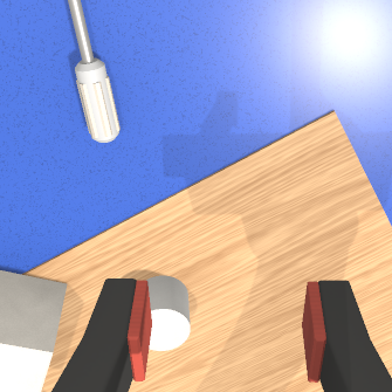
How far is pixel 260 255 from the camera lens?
409 mm

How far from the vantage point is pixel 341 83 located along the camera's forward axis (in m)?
0.349

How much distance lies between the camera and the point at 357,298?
434 millimetres

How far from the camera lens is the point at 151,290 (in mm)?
401

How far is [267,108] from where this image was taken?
355 mm

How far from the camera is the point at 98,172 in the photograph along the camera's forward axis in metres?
0.372

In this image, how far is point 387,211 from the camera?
0.398 m

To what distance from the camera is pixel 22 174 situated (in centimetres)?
37.0

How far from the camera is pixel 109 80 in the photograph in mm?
332
